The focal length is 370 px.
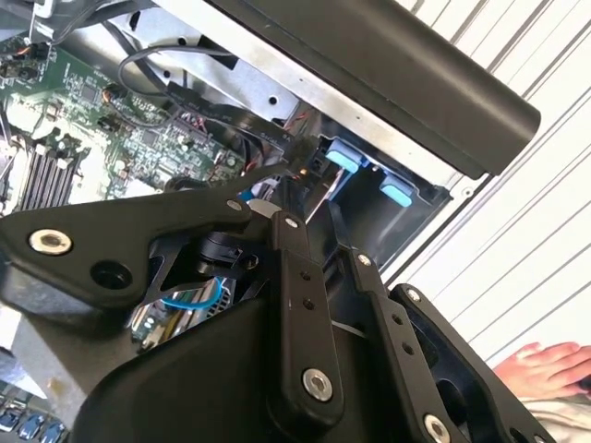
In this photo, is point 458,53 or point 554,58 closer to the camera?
point 458,53

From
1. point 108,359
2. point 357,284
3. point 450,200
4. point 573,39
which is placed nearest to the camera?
point 108,359

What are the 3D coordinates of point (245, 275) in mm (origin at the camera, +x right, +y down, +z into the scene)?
(-15, 17, 111)

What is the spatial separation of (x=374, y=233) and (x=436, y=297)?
20.7 centimetres

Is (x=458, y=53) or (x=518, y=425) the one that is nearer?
(x=518, y=425)

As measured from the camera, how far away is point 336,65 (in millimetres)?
144

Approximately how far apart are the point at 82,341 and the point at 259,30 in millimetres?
124

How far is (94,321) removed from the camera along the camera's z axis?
0.214 ft

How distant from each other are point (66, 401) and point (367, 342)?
0.212 ft

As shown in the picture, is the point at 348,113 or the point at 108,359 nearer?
the point at 108,359

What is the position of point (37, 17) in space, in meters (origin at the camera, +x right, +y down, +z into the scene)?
(-0.109, -0.086, 0.154)

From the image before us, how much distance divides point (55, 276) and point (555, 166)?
1.237 feet

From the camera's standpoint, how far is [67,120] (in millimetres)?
321

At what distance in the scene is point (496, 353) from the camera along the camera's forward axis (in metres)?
0.433

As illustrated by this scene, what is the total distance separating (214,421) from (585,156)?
0.376 meters

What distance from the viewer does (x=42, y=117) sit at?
12.64 inches

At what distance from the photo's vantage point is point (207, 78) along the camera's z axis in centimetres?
21.9

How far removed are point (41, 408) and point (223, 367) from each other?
40.5 cm

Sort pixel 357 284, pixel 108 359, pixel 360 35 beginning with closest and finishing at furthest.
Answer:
1. pixel 108 359
2. pixel 357 284
3. pixel 360 35

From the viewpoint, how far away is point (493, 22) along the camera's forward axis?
0.887 feet

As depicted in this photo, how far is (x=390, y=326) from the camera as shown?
90 mm

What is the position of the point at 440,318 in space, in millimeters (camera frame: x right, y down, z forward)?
(45, 30, 112)

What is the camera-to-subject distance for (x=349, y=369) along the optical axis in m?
0.082
